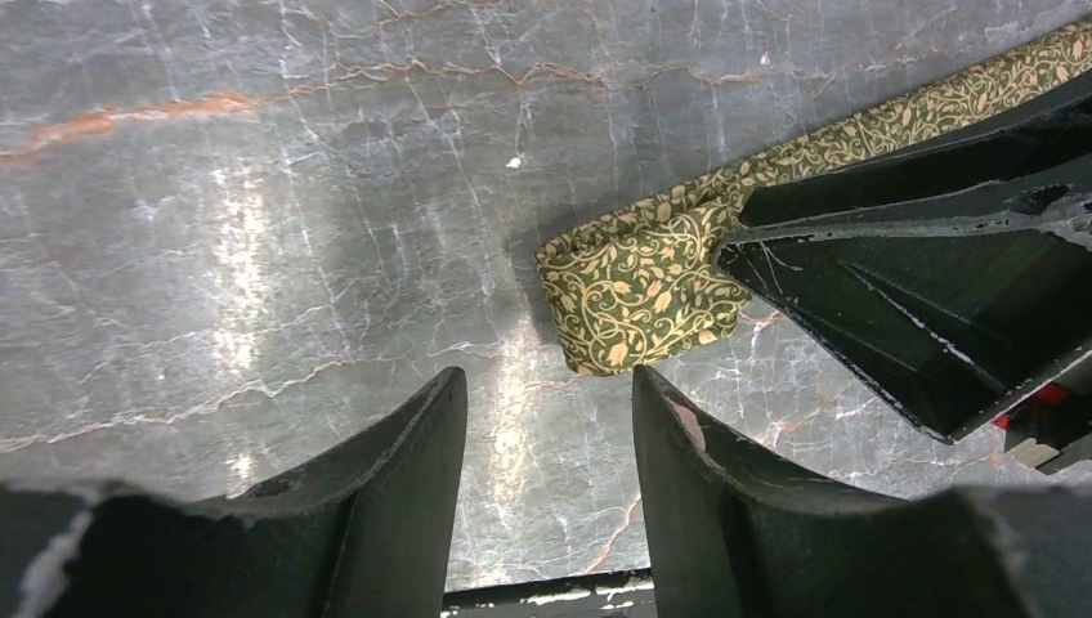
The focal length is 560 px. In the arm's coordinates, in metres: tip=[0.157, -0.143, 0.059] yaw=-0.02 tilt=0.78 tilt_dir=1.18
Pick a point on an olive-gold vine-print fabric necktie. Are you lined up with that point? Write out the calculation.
Olive-gold vine-print fabric necktie: at (643, 299)
Going straight down, the gripper lands at: (499, 340)
Gap right in the picture: about 0.036 m
Gap up in the picture: about 0.019 m
Picture right, in the arm's axes = (cos(yaw), sin(yaw)) = (cos(-0.02), sin(-0.02)) = (1.000, -0.020)
Picture up, in the arm's axes = (-sin(yaw), cos(yaw)) = (0.020, 1.000)
Move = gap right * picture right + gap up * picture up = 0.036 * (1.000, -0.020) + 0.019 * (0.020, 1.000) = (0.036, 0.018) m
Target = tip + move = (0.157, -0.143) + (0.036, 0.018) = (0.193, -0.125) m
Distance to move = sqrt(0.036^2 + 0.018^2) = 0.040 m
Lined up (within 0.02 m)? 0.040 >= 0.02, so no
